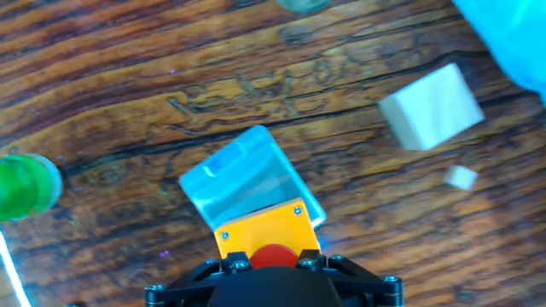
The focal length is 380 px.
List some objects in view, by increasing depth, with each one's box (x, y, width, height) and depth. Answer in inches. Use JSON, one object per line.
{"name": "blue plastic bag", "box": [453, 0, 93, 105], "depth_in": 13.6}
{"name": "small white cube", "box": [379, 63, 106, 87], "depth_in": 14.0}
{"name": "green bottle", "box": [0, 154, 62, 68], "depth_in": 14.5}
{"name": "small white cube", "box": [444, 165, 35, 25], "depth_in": 15.7}
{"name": "clear blue plastic case", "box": [179, 125, 147, 106], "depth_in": 16.1}

